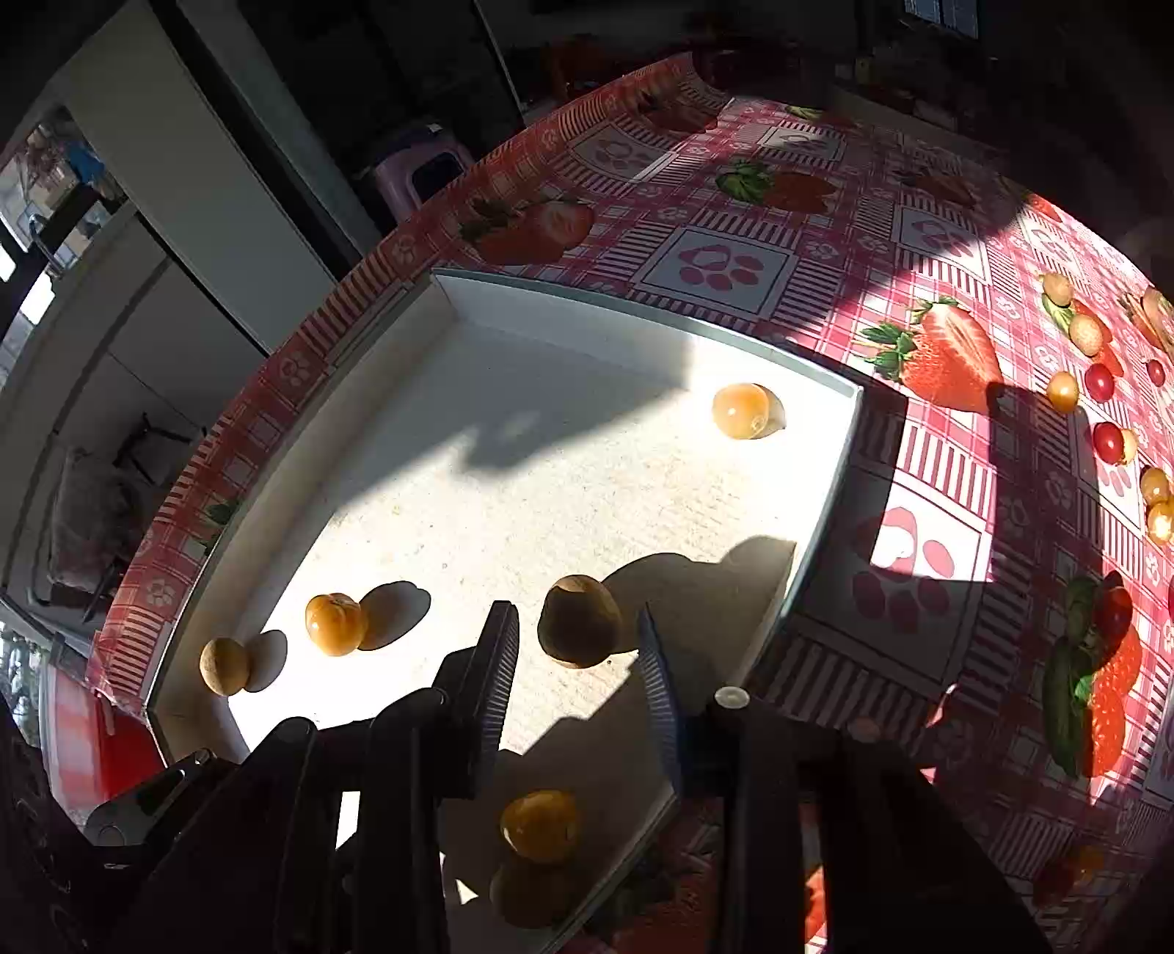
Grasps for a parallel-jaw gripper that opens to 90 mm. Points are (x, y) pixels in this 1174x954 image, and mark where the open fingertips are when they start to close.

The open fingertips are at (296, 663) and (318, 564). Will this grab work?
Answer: No

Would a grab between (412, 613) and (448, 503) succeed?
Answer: No

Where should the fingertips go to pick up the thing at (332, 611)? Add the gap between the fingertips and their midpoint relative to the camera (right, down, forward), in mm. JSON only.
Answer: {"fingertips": [[338, 682], [366, 576]], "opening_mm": 46, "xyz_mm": [-89, 51, 159]}

